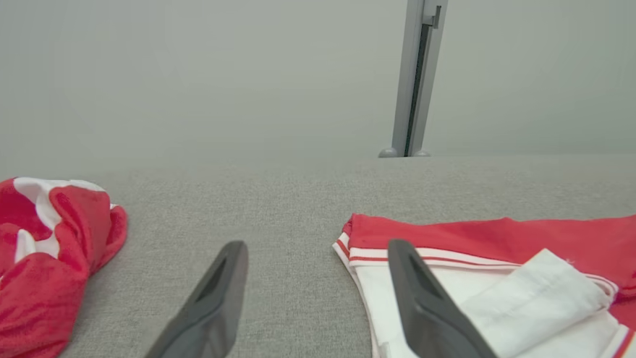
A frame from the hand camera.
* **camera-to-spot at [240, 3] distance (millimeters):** 623
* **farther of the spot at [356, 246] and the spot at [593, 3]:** spot at [593, 3]
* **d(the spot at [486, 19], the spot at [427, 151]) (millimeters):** 253
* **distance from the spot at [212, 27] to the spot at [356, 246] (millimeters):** 543
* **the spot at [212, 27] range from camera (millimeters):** 641
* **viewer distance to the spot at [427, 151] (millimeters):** 738
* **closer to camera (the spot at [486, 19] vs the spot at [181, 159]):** spot at [486, 19]
